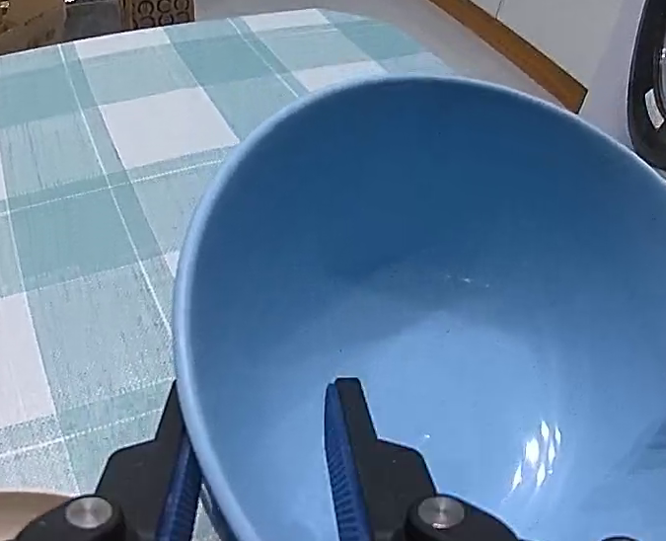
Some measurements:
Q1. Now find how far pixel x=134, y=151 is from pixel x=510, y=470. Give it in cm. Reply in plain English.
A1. Pixel x=510, y=470 and pixel x=134, y=151 are 28.6 cm apart.

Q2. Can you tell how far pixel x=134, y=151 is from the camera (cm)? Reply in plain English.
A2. Measured from the camera, pixel x=134, y=151 is 35.9 cm away.

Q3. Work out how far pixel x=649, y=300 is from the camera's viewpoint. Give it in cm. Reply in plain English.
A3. The camera is separated from pixel x=649, y=300 by 18.5 cm.

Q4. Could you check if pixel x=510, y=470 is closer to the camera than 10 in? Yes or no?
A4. Yes

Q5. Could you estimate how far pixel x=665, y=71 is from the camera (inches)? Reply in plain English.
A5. The camera is separated from pixel x=665, y=71 by 36.7 in.

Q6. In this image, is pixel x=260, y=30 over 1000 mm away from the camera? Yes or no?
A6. No

